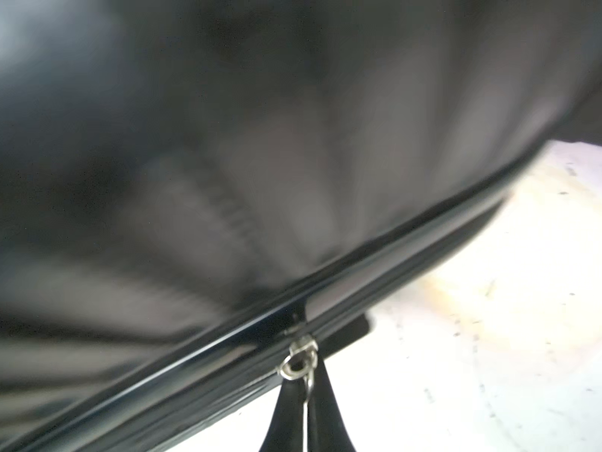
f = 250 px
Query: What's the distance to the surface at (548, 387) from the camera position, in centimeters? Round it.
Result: Its depth is about 16cm.
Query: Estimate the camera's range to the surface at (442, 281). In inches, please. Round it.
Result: I'd estimate 8in.
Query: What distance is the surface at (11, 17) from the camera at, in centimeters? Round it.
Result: That's 3cm.
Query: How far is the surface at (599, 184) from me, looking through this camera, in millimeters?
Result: About 200mm.
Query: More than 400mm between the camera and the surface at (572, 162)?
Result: no
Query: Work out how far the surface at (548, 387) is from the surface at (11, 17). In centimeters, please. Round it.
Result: About 26cm.
